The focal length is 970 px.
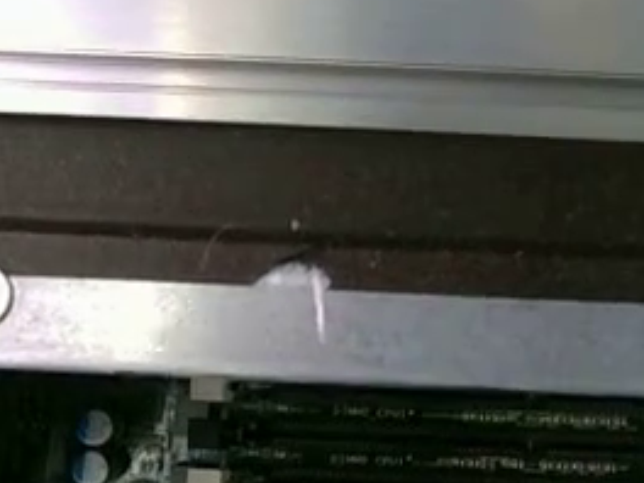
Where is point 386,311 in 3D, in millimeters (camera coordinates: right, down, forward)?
(5, 5, 70)

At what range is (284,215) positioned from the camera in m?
0.071

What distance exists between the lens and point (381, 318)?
0.070 m

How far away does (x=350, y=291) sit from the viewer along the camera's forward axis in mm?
71

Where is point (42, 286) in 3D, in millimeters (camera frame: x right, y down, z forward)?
(-20, 3, 73)

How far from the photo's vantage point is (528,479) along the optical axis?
0.210m

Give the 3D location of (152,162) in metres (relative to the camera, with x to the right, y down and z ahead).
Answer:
(-0.012, -0.006, 0.073)

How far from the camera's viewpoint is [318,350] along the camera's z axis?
0.071 m

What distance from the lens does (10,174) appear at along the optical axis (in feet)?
0.240

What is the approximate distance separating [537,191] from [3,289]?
1.57 inches

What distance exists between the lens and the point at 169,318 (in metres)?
0.072

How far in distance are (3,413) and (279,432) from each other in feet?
0.204

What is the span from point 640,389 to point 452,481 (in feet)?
0.490

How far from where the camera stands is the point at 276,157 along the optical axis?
0.072 metres

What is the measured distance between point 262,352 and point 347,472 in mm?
149

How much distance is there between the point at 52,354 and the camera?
0.238ft

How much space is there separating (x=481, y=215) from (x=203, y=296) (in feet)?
0.069

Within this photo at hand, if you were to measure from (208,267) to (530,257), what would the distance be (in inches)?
0.93
